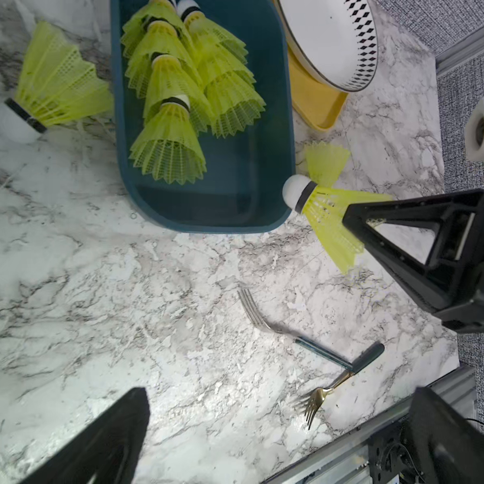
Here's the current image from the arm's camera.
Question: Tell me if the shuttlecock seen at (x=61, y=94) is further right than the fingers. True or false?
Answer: False

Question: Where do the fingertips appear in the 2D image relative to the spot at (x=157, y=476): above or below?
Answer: In the 2D image, the fingertips are above the spot at (x=157, y=476).

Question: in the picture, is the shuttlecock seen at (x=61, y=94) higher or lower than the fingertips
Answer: The shuttlecock seen at (x=61, y=94) is higher in the picture.

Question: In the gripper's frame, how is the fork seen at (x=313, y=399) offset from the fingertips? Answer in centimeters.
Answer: In the gripper frame, the offset from the fingertips to the fork seen at (x=313, y=399) is 5.2 centimeters to the right, 24.1 centimeters down and 17.2 centimeters forward.

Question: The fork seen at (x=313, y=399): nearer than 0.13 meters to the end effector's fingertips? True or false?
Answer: False

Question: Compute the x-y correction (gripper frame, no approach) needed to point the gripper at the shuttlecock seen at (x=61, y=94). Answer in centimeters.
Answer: Go 15.6 centimeters to the left and 9.2 centimeters up.

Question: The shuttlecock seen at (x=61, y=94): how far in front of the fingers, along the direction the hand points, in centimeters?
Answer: About 16.1 centimeters, forward only.

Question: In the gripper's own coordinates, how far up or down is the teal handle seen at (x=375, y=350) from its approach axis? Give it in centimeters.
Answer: The TCP, moving up or down in gripper coordinates to center on the teal handle seen at (x=375, y=350), needs to go 24.6 centimeters down.

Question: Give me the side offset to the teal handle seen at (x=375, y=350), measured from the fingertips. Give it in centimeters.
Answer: About 16.3 centimeters to the right.

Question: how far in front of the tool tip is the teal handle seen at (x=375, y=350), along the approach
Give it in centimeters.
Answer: 25.5 centimeters from the fingertips.

